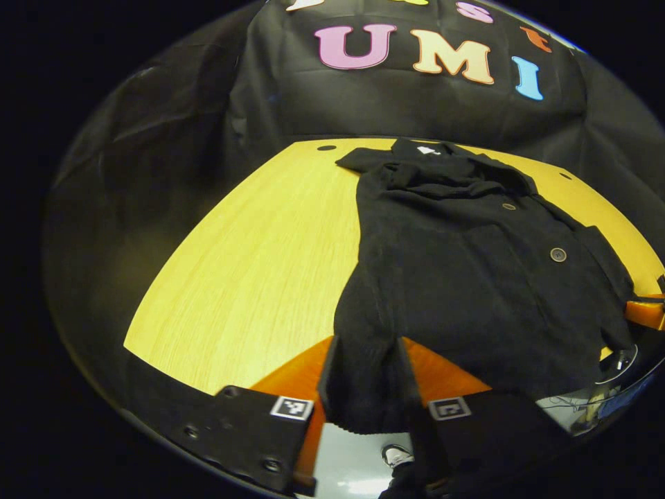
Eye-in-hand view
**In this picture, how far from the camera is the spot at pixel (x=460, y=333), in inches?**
4.8 inches.

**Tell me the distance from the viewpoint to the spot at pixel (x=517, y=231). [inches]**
7.0 inches.

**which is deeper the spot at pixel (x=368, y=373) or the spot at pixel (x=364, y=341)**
The spot at pixel (x=364, y=341).

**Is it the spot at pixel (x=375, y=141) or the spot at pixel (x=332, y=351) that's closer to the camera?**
The spot at pixel (x=332, y=351).

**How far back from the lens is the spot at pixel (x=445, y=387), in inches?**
2.7 inches.

